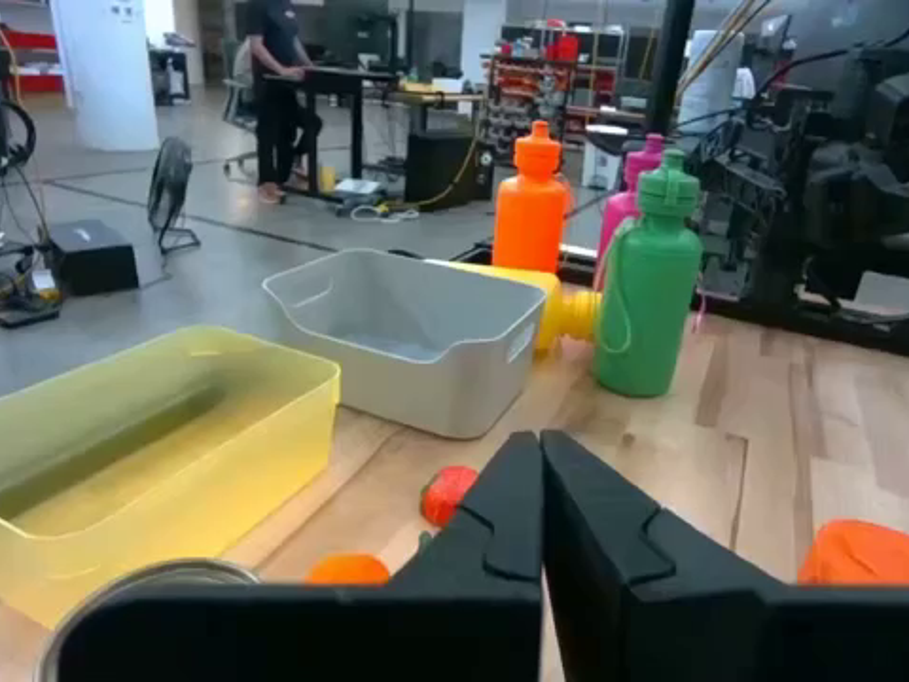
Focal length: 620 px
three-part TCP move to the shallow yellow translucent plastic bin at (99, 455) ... Left 9 in / down 5 in / forward 9 in.
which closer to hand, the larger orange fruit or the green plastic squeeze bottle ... The larger orange fruit.
